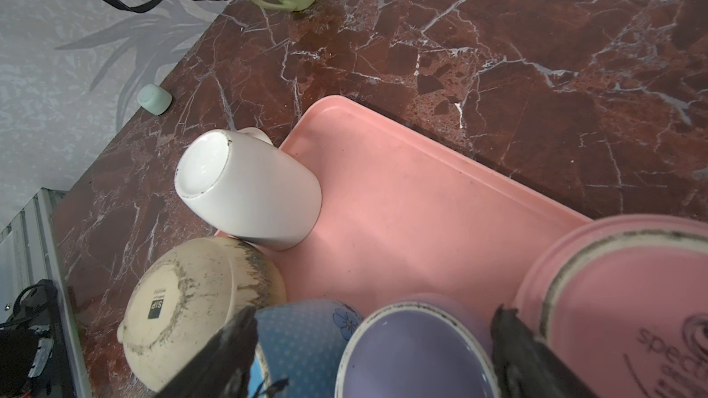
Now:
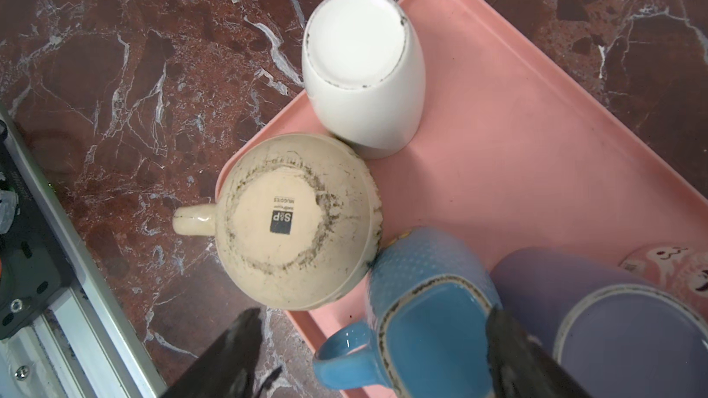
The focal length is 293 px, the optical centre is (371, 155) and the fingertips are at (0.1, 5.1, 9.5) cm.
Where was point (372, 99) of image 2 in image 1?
[216, 199]
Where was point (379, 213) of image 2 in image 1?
[250, 290]
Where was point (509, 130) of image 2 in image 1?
[390, 194]
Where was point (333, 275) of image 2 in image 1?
[191, 349]
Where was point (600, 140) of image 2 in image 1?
[468, 180]
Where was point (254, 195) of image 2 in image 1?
[143, 292]
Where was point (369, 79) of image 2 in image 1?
[206, 186]
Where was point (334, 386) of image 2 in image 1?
out of view
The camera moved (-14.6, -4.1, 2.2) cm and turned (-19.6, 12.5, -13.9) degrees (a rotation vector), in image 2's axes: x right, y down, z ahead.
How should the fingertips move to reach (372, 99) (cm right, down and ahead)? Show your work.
Same point in image 1: (216, 199)
Lens distortion: small
Corrected for the turn = (216, 199) rotated by (19.6, -12.5, 13.9) degrees = (121, 41)
Parallax in x = 121 - 372 = -251 px
Pixels from centre = 121 - 371 = -250 px
Depth = (focal length * move right - pixels from centre * move ahead) / parallax = (293 * (-14.6) - (-250) * 2.2) / (-251) = (-4277.8 - (-550)) / (-251) = -3727.8 / (-251) = 14.9 cm
Right of the camera ~ 0.0 cm
Down from the camera ~ -2.7 cm
Offset = (right, down, depth) - fingertips = (0.0, -2.7, 14.9) - (0.1, 5.1, 9.5) = (-0.1, -7.8, 5.4) cm
Between the fingers? no
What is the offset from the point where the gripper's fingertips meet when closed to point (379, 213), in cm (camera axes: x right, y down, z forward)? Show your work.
Same point in image 1: (250, 290)
Lens distortion: small
Corrected for the turn = (250, 290) rotated by (19.6, -12.5, 13.9) degrees = (161, 150)
Parallax in x = 161 - 379 = -218 px
Pixels from centre = 161 - 371 = -210 px
Depth = (focal length * move right - pixels from centre * move ahead) / parallax = (293 * (-14.6) - (-210) * 2.2) / (-218) = (-4277.8 - (-462)) / (-218) = -3815.8 / (-218) = 17.5 cm
Right of the camera ~ 0.5 cm
Down from the camera ~ 3.3 cm
Offset = (right, down, depth) - fingertips = (0.5, 3.3, 17.5) - (0.1, 5.1, 9.5) = (0.4, -1.8, 8.0) cm
Between the fingers? no
